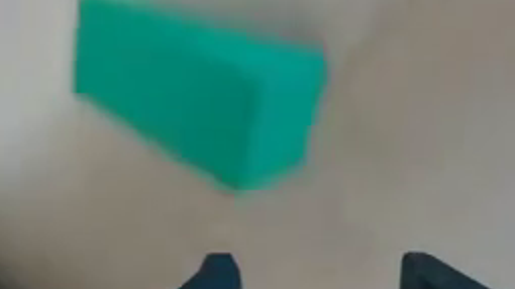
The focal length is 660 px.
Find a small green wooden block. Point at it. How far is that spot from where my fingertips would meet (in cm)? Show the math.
Where the fingertips would meet: pixel (312, 286), depth ≈ 11.0 cm
Small green wooden block: pixel (196, 89), depth ≈ 14.7 cm
Forward = object depth - fingertip depth = 14.7 - 11.0 = 3.7 cm
Right of the fingertips ≈ -2.3 cm
Down from the fingertips ≈ -3.8 cm
Total distance = √(forward² + right² + down²) = √(3.7² + (-2.3)² + (-3.8)²) = 5.8 cm
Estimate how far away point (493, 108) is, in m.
0.150
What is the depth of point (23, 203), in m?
0.198
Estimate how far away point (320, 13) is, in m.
0.152
